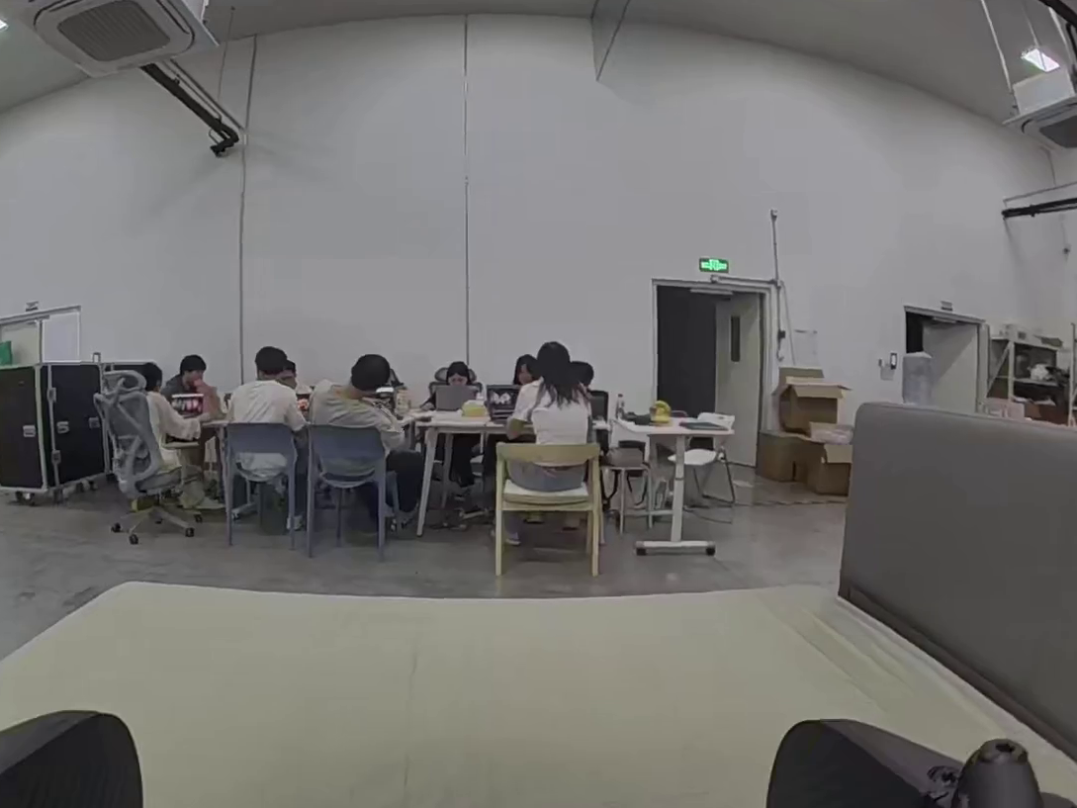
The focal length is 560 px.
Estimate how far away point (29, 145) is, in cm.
567.9
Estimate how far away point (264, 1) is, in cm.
481.2
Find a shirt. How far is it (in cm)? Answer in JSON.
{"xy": [337, 404], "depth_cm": 304.7}
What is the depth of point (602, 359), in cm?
597.0
